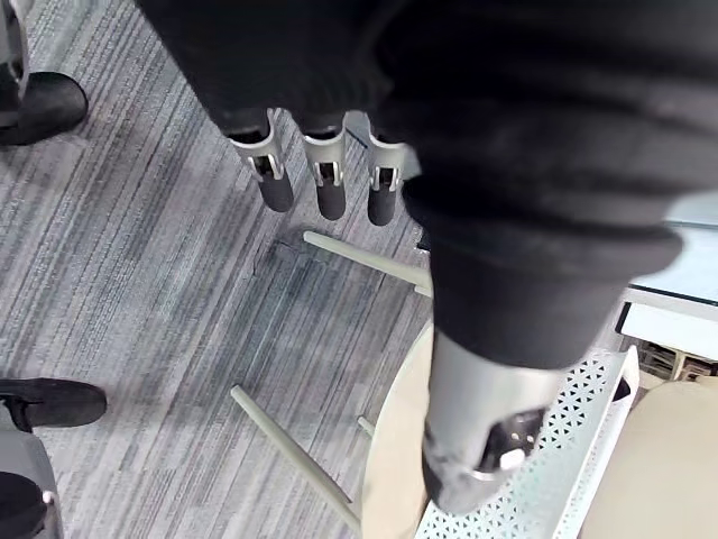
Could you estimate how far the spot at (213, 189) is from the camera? Its depth is about 560 mm.
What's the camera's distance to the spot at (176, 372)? About 600 mm from the camera.
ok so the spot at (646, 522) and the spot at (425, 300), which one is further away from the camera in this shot The spot at (425, 300), by depth.
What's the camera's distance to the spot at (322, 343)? Approximately 782 mm.
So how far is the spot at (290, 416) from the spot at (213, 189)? Around 515 mm.
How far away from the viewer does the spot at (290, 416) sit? The depth is 775 mm.
